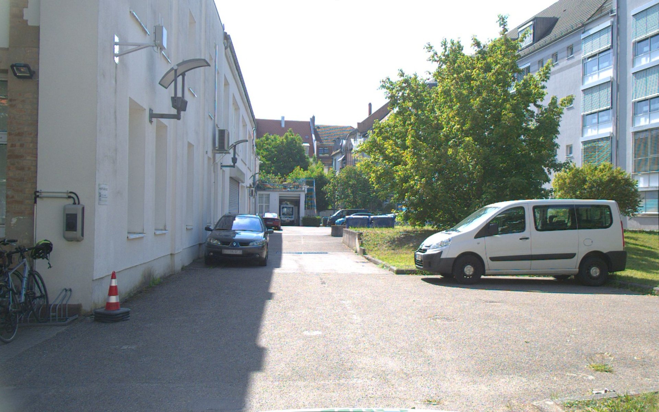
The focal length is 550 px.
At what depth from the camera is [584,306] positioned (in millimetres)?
9304

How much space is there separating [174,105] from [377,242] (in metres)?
12.5

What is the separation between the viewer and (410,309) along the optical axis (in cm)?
876

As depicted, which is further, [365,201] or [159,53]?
[365,201]

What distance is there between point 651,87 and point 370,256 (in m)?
19.5

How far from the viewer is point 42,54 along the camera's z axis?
7.70m

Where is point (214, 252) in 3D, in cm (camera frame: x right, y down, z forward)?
(-335, 131, 1540)

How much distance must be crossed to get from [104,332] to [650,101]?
3381cm

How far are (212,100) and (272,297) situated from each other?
12327mm

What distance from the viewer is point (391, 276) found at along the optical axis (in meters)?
13.7

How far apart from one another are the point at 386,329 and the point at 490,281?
6805 mm

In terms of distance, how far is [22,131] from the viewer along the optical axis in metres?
7.78

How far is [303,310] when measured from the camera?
8.36 m

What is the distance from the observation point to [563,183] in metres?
27.8

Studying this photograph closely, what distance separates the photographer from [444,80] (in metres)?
23.4

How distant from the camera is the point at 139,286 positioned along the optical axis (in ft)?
33.4

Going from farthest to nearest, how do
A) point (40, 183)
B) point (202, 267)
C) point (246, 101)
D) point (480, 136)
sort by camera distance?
point (246, 101) > point (480, 136) > point (202, 267) > point (40, 183)

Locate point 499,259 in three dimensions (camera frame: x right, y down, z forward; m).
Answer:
(3.76, 1.23, 12.67)

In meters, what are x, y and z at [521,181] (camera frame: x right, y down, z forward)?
(6.59, -0.70, 19.53)

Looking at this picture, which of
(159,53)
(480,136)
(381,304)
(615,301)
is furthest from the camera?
(480,136)

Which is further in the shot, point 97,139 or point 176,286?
point 176,286

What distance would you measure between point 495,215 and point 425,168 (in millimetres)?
7515
